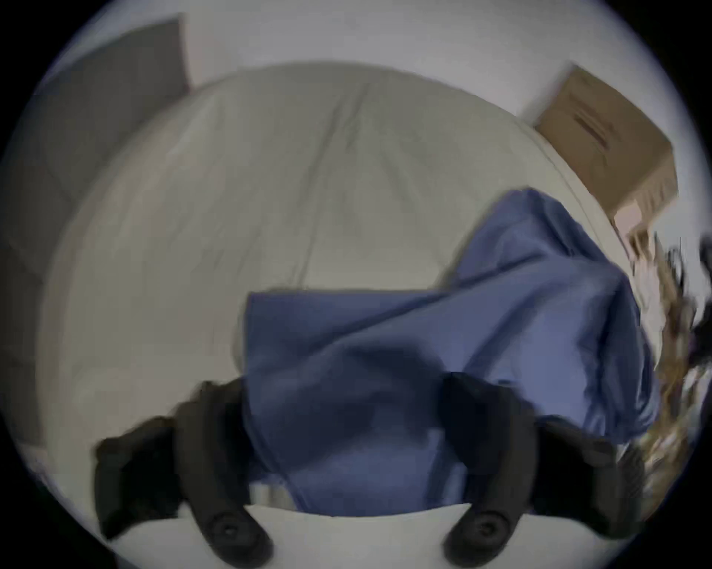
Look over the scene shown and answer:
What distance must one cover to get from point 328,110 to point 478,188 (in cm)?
20.6

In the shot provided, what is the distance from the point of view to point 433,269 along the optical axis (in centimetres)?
12.8

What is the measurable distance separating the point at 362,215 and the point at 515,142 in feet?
1.310

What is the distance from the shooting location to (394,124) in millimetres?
203

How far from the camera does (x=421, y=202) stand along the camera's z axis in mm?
147

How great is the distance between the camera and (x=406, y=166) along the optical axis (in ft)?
0.540

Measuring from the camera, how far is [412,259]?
12.7 cm

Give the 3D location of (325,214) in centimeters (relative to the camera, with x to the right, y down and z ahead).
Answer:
(-2.0, -4.7, 13.4)

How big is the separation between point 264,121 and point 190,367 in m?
0.269

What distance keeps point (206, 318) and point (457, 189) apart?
0.695ft

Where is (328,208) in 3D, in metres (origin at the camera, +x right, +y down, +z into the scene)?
(-0.019, -0.053, 0.136)

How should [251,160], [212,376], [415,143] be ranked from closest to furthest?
[212,376] → [251,160] → [415,143]

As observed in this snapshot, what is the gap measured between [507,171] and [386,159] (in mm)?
169

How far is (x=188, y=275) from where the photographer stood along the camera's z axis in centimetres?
11.1

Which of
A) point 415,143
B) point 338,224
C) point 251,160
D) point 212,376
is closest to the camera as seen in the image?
point 212,376

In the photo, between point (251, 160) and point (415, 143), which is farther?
point (415, 143)

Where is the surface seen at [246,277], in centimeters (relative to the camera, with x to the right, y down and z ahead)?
(-6.5, -0.5, 11.3)

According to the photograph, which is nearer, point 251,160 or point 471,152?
point 251,160

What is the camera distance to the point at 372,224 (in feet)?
0.438

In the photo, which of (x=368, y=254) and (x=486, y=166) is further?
(x=486, y=166)

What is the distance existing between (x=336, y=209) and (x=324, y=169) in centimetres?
4.8

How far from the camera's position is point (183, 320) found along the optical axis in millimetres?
100

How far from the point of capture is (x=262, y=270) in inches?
4.55
